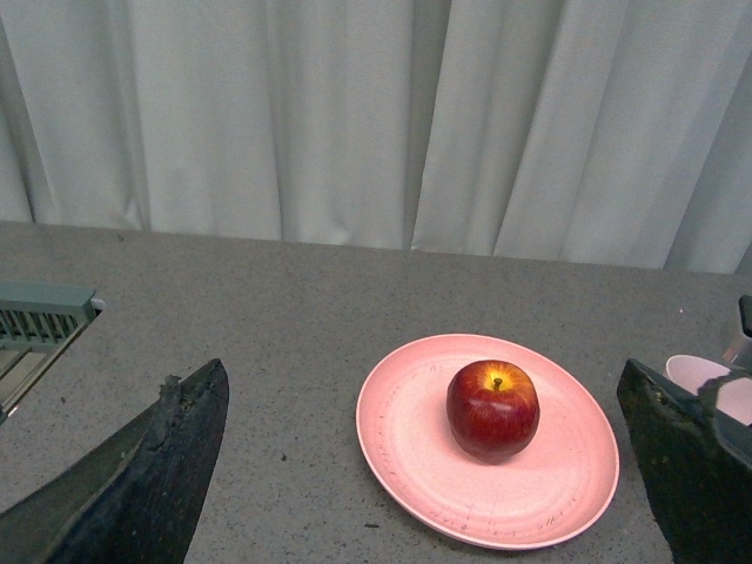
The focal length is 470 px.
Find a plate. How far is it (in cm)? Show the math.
Pixel: (534, 499)
Endpoints: (358, 398), (616, 484)
Apparent size = √((616 − 358)² + (484 − 398)²) = 272 px
Real size ≈ 22.1 cm
Depth = focal length × real size / apparent size = 470 × 22.1 / 272 = 38.2 cm
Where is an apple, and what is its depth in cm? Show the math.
Pixel: (491, 398)
Endpoints: (470, 363), (515, 454)
Apparent size = √((515 − 470)² + (454 − 363)²) = 102 px
Real size ≈ 8.0 cm
Depth = focal length × real size / apparent size = 470 × 8.0 / 102 = 36.9 cm
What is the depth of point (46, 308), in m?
0.57
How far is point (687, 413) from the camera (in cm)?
7.9
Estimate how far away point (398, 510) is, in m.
0.37
